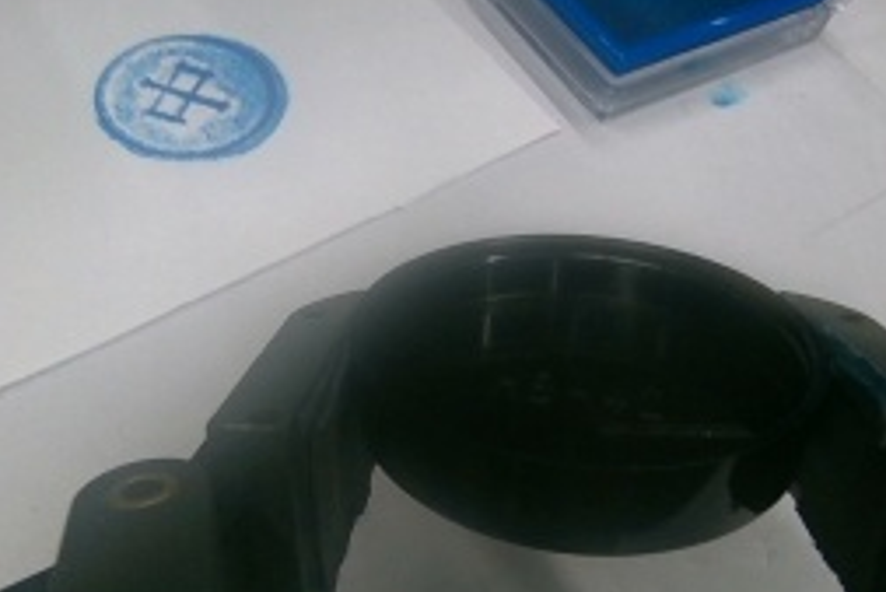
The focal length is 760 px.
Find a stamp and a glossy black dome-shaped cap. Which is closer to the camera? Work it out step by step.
Stamp: pixel (187, 92), depth ≈ 17.5 cm
Glossy black dome-shaped cap: pixel (590, 380), depth ≈ 9.0 cm
Comparison: 9.0 < 17.5
Closer: glossy black dome-shaped cap
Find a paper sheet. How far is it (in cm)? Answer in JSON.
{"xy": [19, 232], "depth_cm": 15.0}
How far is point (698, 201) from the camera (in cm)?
18.6
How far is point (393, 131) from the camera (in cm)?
18.0
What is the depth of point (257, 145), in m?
0.171
